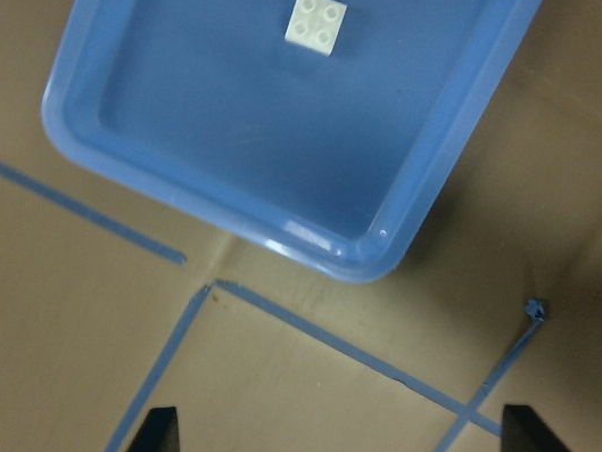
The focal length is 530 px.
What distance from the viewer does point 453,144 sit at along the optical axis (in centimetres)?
35.4

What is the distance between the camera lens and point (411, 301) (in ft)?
1.36

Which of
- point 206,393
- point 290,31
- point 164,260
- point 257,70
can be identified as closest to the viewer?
point 290,31

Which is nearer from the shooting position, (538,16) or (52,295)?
(538,16)

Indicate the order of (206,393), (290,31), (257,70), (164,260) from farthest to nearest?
(206,393) → (164,260) → (257,70) → (290,31)

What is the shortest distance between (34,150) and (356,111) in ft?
0.78

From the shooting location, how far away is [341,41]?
0.37 metres

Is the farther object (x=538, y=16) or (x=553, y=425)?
(x=553, y=425)

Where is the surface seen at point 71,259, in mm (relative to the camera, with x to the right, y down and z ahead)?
(-179, 26, 410)

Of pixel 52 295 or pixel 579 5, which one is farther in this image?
pixel 52 295

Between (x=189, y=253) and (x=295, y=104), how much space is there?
139mm

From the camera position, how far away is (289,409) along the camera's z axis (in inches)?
17.30

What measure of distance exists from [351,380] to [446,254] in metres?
0.13

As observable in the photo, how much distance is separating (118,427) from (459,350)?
29.0 centimetres

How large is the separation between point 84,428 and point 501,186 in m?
0.39

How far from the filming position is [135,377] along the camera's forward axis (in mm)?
434

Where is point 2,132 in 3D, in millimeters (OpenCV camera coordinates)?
(-219, -69, 388)

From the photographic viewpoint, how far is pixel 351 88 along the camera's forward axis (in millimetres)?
375

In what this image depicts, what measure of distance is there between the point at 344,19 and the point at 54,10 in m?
0.20

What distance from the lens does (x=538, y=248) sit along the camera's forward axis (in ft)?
1.32

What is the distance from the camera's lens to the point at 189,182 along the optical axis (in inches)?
14.91

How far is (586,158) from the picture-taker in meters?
0.39

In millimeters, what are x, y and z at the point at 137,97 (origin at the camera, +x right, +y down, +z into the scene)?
(-117, -92, 378)
